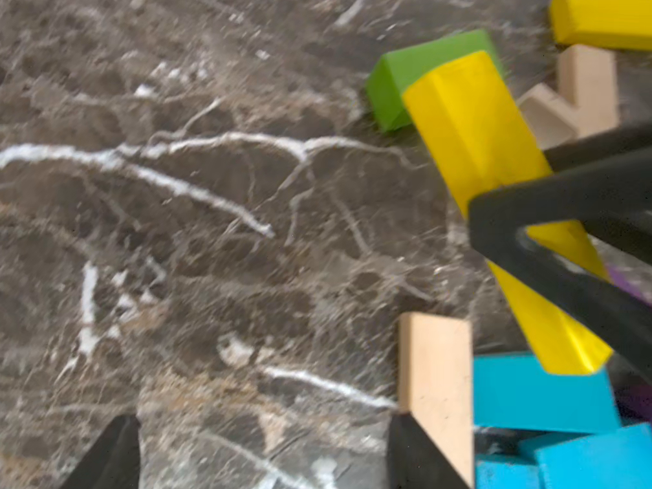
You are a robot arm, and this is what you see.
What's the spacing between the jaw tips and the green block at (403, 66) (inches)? It's 7.1 in.
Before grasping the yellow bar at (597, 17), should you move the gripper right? Yes.
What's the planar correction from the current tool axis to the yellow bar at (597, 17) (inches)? Go 7.9 in right and 2.3 in up.
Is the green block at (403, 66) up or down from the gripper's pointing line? It's up.
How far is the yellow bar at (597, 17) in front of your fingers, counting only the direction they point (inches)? 8.4 in forward.
